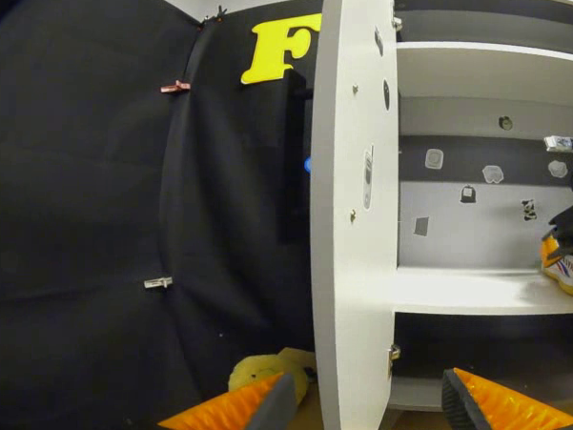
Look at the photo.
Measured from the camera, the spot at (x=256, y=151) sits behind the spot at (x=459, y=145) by 33.6 cm.
